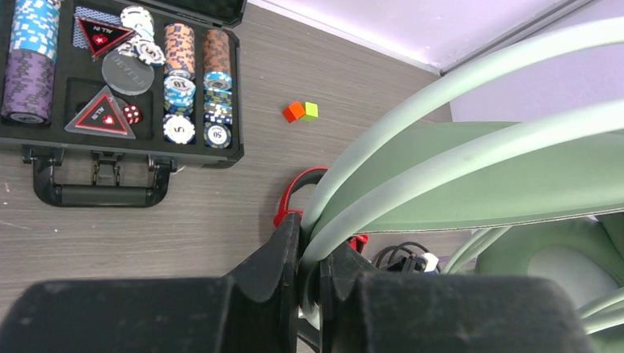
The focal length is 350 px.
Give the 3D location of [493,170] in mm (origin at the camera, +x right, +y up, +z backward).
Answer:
(54, 2, -103)

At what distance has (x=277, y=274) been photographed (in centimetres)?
7.7

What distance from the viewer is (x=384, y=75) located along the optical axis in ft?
2.629

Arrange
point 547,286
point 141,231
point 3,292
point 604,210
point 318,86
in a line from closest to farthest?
point 547,286
point 604,210
point 3,292
point 141,231
point 318,86

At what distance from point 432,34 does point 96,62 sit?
691mm

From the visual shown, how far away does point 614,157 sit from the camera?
0.326 ft

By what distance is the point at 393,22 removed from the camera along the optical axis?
760mm

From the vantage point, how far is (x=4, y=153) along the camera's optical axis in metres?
0.389

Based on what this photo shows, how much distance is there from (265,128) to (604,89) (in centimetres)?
65.9

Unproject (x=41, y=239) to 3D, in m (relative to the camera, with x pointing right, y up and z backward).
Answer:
(-0.303, -0.071, -0.388)

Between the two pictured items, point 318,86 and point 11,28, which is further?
point 318,86

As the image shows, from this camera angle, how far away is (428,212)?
0.102 meters

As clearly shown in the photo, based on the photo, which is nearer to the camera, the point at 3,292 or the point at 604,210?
the point at 604,210

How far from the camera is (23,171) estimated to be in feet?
1.296

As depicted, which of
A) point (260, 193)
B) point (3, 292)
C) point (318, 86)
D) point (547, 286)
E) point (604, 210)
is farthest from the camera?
point (318, 86)

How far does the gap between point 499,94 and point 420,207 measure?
0.881 m

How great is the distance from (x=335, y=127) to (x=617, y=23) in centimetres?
60.3

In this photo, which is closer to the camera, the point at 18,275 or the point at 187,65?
the point at 18,275

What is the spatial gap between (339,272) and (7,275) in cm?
44.0

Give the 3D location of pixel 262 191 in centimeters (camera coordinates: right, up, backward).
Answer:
(-7.9, -2.3, -55.4)

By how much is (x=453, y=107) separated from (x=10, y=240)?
948mm

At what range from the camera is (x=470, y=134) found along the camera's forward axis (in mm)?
113

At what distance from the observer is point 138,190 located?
0.434m
